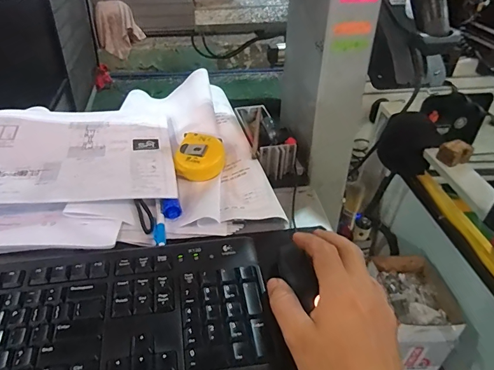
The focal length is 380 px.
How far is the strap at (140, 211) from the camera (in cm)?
43.7
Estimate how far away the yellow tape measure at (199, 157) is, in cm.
50.9
